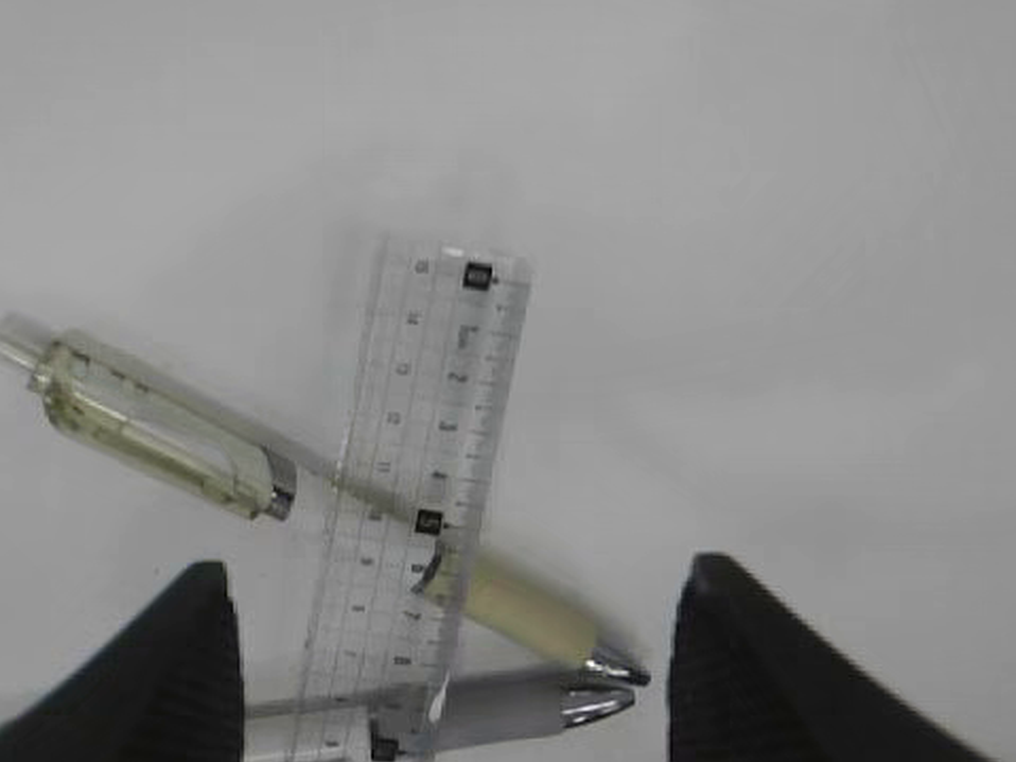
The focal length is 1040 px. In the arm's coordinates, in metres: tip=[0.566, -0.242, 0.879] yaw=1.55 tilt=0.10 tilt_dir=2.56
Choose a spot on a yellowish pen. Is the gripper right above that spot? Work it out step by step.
Yellowish pen: pixel (149, 423)
Where the gripper would land: (420, 355)
Gap right in the image: about -0.052 m
Gap up in the image: about -0.012 m
Image right, in the arm's axes = (cos(yaw), sin(yaw)) = (cos(1.55), sin(1.55)) = (0.021, 1.000)
Image up, in the arm's axes = (-sin(yaw), cos(yaw)) = (-1.000, 0.021)
Move = gap right * image right + gap up * image up = -0.052 * (0.021, 1.000) + (-0.012) * (-1.000, 0.021) = (0.011, -0.052) m
Goal = tip + move = (0.566, -0.242) + (0.011, -0.052) = (0.577, -0.294) m
Distance to move = sqrt(0.011^2 + (-0.052)^2) = 0.053 m
Lined up (within 0.02 m)? 0.053 >= 0.02, so no
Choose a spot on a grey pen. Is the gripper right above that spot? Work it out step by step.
Grey pen: pixel (503, 707)
Where the gripper would land: (420, 355)
Gap right in the image: about 0.017 m
Gap up in the image: about -0.075 m
Image right, in the arm's axes = (cos(yaw), sin(yaw)) = (cos(1.55), sin(1.55)) = (0.021, 1.000)
Image up, in the arm's axes = (-sin(yaw), cos(yaw)) = (-1.000, 0.021)
Move = gap right * image right + gap up * image up = 0.017 * (0.021, 1.000) + (-0.075) * (-1.000, 0.021) = (0.075, 0.015) m
Goal = tip + move = (0.566, -0.242) + (0.075, 0.015) = (0.641, -0.227) m
Distance to move = sqrt(0.075^2 + 0.015^2) = 0.076 m
Lined up (within 0.02 m)? 0.076 >= 0.02, so no
